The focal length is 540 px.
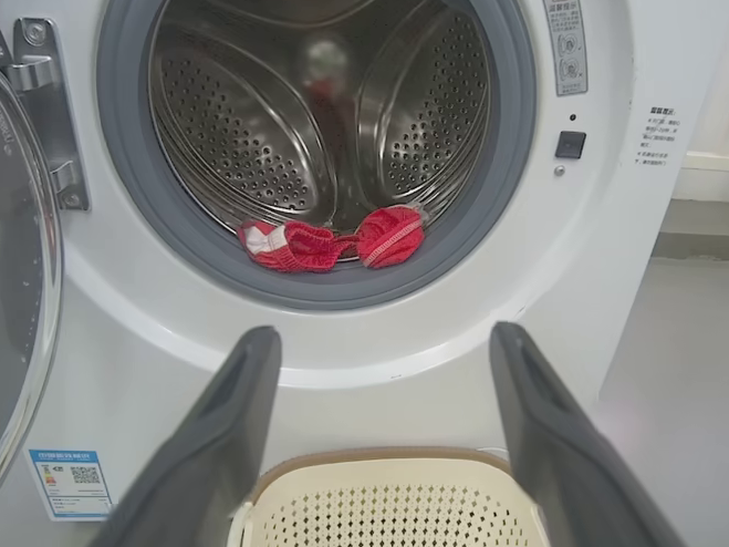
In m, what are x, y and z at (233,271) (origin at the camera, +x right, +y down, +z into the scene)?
(-0.117, -0.001, 0.495)

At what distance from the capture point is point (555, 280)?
48.0 centimetres

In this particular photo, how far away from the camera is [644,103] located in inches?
15.91

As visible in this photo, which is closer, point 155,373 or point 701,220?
point 155,373

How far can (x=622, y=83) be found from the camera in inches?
15.89

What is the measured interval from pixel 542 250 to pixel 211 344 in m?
0.32

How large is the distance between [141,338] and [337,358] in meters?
0.18

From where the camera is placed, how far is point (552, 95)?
0.41 metres

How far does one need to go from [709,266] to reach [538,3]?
4.283 feet

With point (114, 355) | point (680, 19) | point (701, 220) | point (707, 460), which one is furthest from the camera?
point (701, 220)

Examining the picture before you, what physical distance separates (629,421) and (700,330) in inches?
16.65

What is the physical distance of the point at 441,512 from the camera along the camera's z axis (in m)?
0.60

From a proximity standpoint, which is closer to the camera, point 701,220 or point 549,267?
point 549,267

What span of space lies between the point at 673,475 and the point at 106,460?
775mm

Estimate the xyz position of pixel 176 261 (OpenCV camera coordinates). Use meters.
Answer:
(-0.165, -0.010, 0.483)

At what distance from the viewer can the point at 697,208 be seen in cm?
139.9

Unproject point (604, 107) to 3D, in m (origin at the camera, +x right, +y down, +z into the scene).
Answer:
(0.188, -0.129, 0.415)

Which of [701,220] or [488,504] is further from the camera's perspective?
[701,220]

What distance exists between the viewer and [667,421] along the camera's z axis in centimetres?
89.1

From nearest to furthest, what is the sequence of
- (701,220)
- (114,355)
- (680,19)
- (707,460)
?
(680,19) → (114,355) → (707,460) → (701,220)

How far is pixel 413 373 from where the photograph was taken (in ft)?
1.74

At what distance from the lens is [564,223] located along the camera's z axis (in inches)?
18.21

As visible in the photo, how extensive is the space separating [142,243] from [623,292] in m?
0.42
